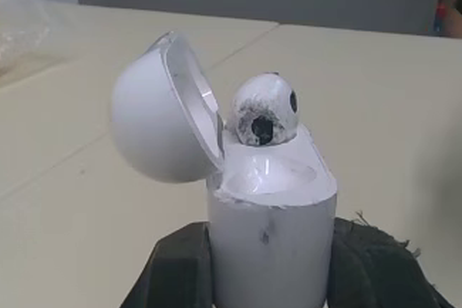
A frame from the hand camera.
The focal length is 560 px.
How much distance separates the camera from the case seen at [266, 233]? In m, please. ~0.080 m
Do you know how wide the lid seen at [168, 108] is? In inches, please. ~0.7 in
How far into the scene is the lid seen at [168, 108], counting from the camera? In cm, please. ~7.9 cm
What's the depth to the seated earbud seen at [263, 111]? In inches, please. ~3.3 in
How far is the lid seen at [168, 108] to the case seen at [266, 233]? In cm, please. ~2.3 cm
